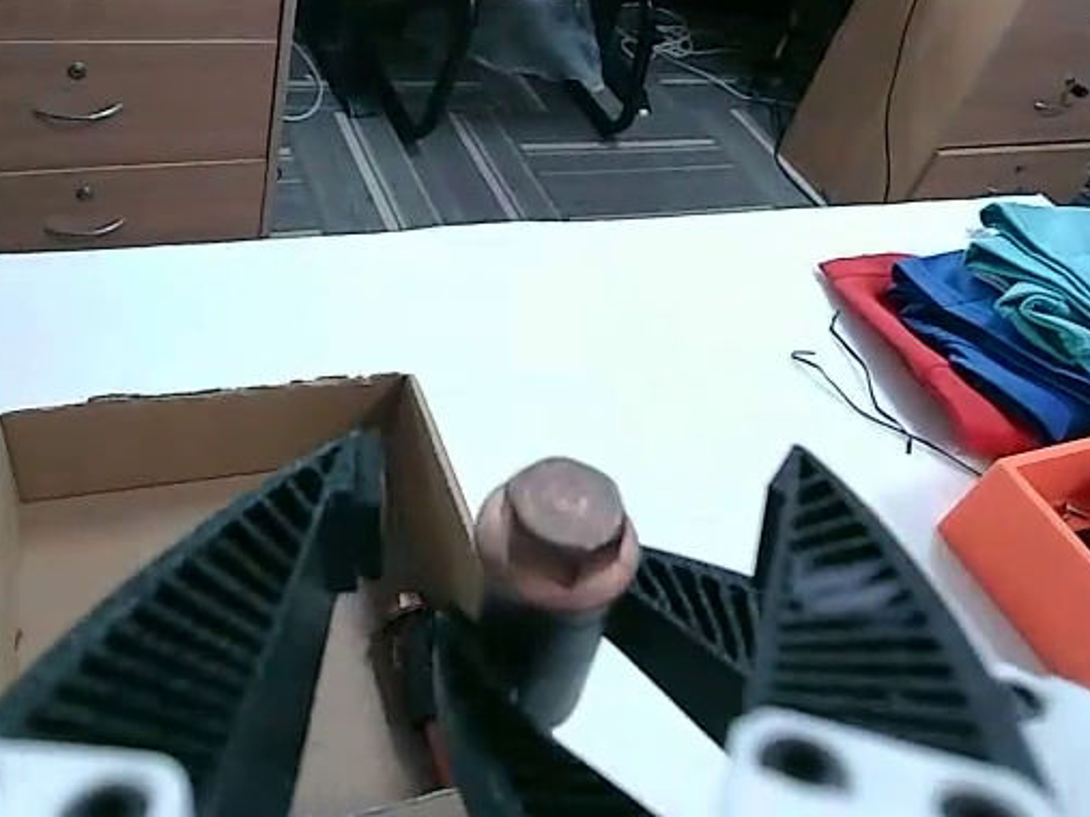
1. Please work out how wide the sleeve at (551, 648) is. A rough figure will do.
around 0.02 m
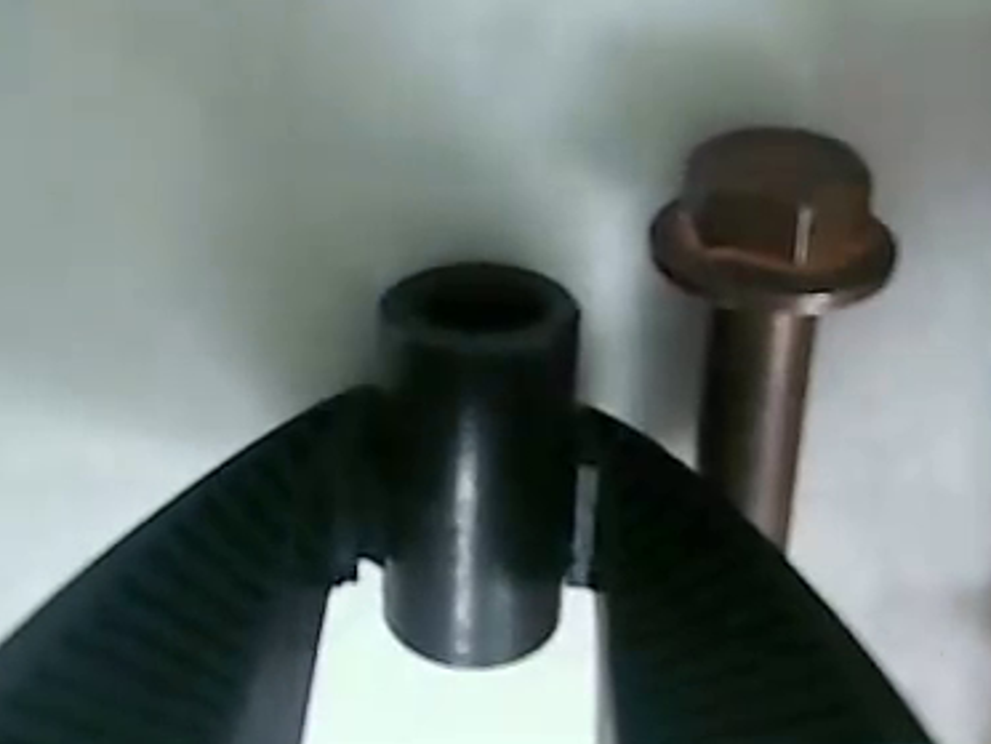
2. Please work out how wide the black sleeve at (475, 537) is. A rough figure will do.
around 0.02 m
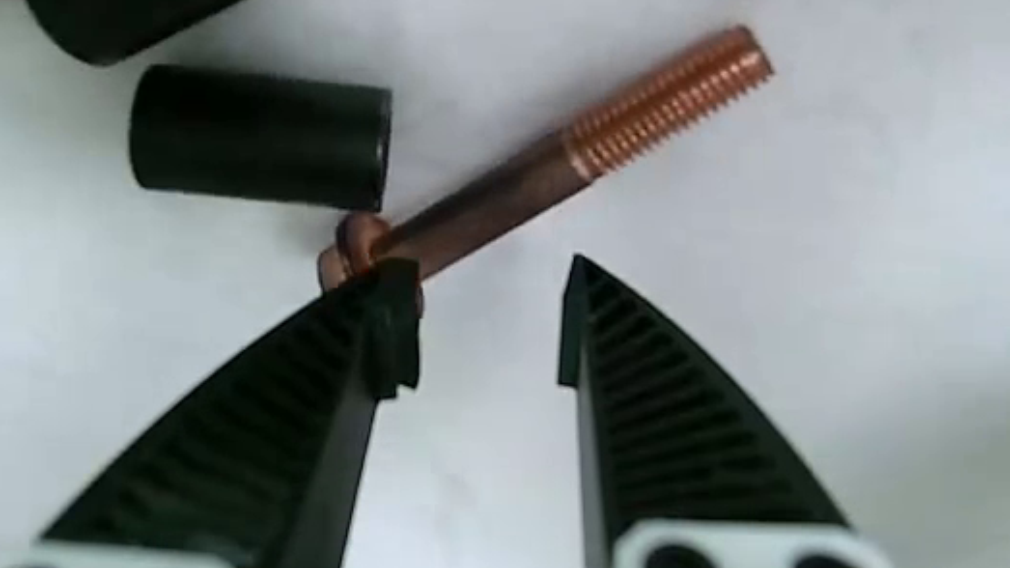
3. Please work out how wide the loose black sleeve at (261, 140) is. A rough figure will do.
around 0.02 m
